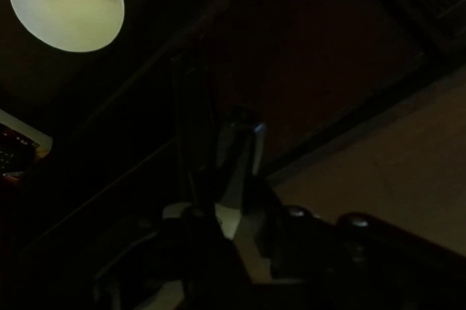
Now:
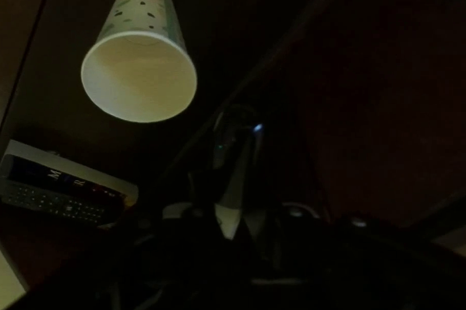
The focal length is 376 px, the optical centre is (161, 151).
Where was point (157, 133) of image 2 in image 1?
[79, 84]
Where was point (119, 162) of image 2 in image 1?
[36, 110]
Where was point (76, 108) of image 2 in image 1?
out of view
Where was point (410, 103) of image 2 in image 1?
[298, 60]
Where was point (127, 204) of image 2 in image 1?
[39, 154]
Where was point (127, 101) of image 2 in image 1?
[52, 27]
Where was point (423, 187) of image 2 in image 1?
[297, 124]
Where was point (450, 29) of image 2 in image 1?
[335, 3]
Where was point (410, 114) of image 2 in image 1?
[297, 69]
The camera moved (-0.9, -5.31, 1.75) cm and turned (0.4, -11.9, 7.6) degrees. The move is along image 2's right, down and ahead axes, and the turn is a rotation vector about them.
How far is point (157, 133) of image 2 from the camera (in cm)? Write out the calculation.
In image 1: (79, 84)
Lens distortion: small
With the camera's turn undone = (79, 84) rotated by (-0.4, 11.9, -7.6) degrees = (150, 94)
Disparity in y = 94 - 133 = -39 px
Pixels from centre = 94 - 151 = -57 px
Depth = (focal length * move down - pixels from centre * move ahead) / disparity = (376 * (-5.31) - (-57) * 1.75) / (-39) = (-1996.56 - (-99.75)) / (-39) = -1896.81 / (-39) = 48.6 cm
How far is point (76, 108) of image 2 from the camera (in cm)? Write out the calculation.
In image 1: out of view, so can't triangulate
Depth by eye ≈ 45.9 cm
